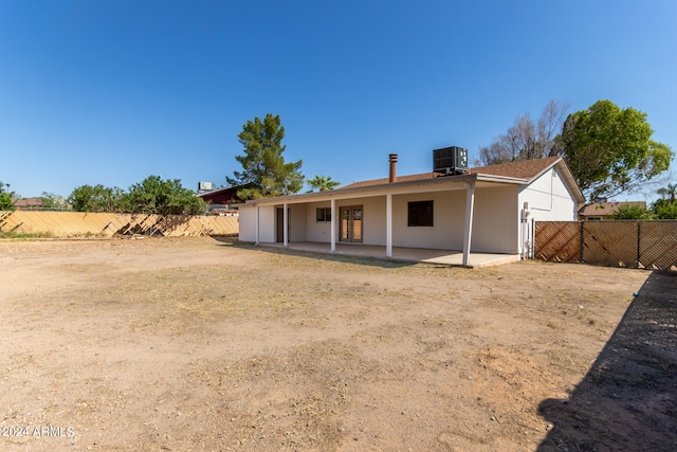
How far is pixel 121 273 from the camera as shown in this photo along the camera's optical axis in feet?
28.8

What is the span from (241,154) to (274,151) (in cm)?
289

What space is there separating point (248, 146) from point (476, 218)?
2140cm

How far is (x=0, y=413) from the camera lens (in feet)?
7.50

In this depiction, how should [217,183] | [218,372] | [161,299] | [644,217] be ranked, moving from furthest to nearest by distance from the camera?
[217,183], [644,217], [161,299], [218,372]

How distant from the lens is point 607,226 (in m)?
10.2

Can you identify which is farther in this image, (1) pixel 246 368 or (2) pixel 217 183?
(2) pixel 217 183

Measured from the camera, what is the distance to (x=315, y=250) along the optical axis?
14.2 meters

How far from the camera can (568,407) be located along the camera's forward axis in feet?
7.81

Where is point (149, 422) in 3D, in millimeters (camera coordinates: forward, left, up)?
(2207, 1299, -1353)

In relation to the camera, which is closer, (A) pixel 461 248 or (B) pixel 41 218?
(A) pixel 461 248

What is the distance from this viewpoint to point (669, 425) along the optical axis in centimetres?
216

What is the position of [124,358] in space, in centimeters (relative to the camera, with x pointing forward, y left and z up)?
(331, 221, -136)

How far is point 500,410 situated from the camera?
2.36 m

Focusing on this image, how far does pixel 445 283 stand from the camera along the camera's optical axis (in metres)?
7.25

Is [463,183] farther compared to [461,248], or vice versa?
[461,248]

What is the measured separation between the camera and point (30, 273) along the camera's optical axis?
8680 millimetres

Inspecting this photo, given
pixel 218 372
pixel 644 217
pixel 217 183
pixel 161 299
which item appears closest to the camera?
pixel 218 372

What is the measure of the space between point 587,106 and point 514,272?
1993cm

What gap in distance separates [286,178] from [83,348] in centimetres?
2572

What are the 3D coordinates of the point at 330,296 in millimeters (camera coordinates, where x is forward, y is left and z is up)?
(6016, 149, -1329)

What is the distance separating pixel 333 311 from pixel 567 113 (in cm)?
2742

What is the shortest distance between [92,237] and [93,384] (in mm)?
22786
